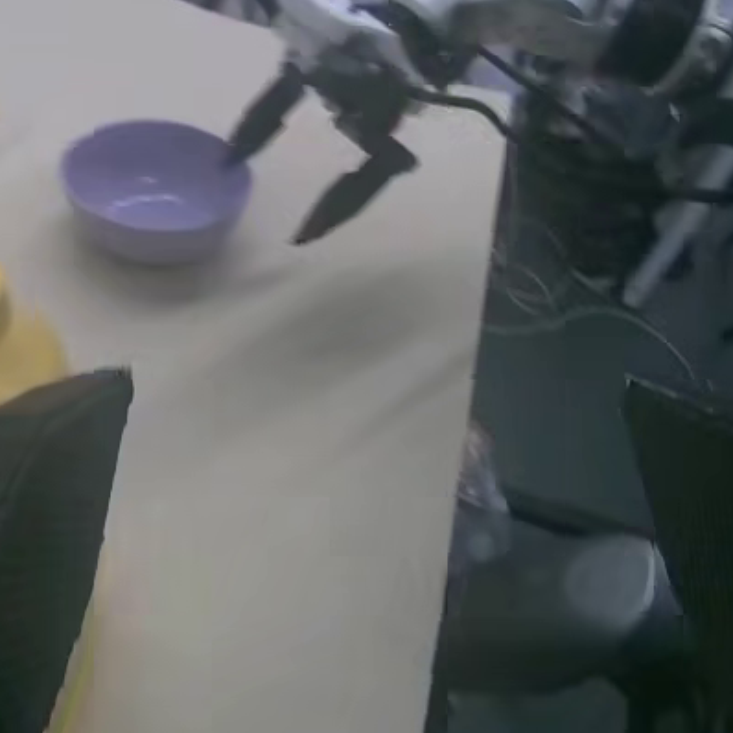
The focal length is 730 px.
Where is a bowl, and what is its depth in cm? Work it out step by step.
Pixel: (155, 197)
Opposite edges: (67, 193), (247, 193)
Size in pixels = 247 - 67 = 180 px
True size ≈ 11.1 cm
Depth = focal length × true size / size in pixels = 730 × 11.1 / 180 = 45.0 cm
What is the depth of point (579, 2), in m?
0.355
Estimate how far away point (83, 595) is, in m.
0.084
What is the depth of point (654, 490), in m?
0.092
